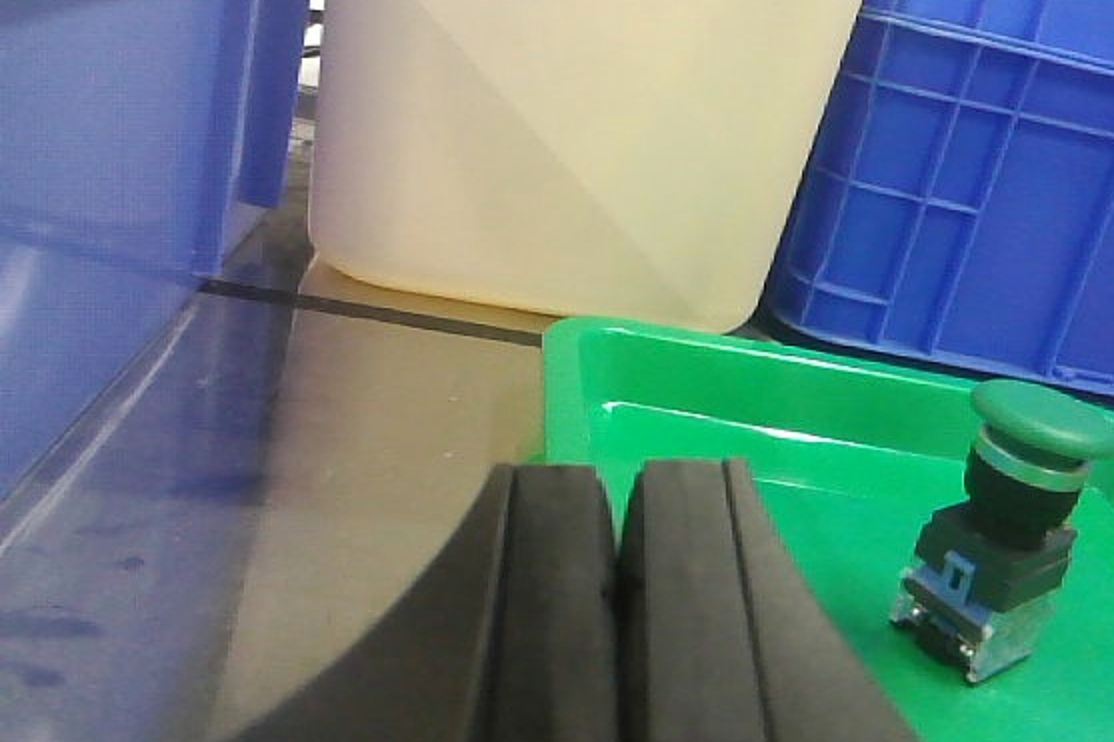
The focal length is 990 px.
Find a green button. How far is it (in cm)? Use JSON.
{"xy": [1011, 525], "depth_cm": 26.1}
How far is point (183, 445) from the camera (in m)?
0.30
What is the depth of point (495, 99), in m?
0.41
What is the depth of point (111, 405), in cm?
30.9
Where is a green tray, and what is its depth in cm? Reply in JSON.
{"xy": [661, 385], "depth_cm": 38.6}
